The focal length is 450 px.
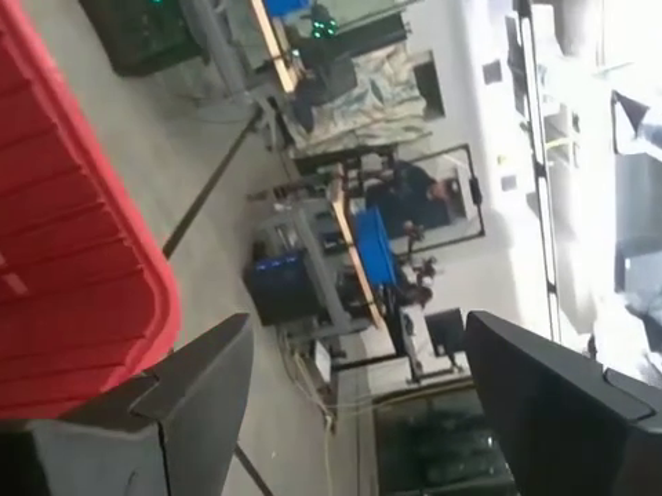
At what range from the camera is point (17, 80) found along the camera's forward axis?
0.295m

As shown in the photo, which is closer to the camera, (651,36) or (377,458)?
(651,36)

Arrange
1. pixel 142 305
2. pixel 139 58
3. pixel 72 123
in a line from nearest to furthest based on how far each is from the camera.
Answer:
pixel 72 123 → pixel 142 305 → pixel 139 58

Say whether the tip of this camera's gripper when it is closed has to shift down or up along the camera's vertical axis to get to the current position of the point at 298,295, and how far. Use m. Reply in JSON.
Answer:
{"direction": "down", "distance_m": 0.326}

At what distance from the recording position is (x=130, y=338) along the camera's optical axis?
1.112 ft

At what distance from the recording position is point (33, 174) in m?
0.331

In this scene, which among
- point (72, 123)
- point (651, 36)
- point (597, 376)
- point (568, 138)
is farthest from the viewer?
point (568, 138)

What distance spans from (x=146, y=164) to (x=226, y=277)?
35.95 inches

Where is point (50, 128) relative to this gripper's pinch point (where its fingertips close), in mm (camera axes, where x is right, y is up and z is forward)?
(-207, 104, 202)

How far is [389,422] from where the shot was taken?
488.7 centimetres

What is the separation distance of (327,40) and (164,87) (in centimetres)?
112.0

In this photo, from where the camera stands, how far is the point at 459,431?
456.3 centimetres

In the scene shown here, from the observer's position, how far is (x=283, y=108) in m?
4.567

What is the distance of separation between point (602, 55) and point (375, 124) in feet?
6.535

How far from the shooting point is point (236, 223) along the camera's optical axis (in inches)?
131.15

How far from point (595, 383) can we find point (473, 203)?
4043 millimetres

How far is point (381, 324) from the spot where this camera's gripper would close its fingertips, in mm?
3536

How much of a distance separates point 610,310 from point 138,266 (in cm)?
414.7

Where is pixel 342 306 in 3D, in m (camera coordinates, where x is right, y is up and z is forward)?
(0.089, -0.461, 3.526)

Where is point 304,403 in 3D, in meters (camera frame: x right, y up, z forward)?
(-0.222, -1.266, 3.638)

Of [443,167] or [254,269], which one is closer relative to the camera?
[254,269]

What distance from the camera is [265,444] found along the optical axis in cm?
282.9

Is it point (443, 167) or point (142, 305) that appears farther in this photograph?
point (443, 167)

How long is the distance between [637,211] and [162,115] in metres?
3.170

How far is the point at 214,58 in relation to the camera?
2.588 m

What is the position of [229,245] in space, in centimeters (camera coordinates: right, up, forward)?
(-71.3, 1.4, 312.3)

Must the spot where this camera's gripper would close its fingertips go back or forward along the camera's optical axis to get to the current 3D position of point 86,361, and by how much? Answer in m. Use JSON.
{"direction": "forward", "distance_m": 0.220}
